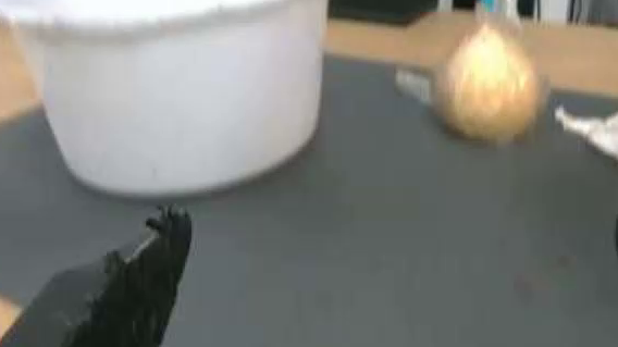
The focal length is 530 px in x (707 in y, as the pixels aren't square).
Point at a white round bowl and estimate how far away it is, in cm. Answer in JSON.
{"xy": [173, 64], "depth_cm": 30.1}
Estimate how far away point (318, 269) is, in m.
0.291
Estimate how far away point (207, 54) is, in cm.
30.5
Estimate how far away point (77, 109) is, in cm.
32.3
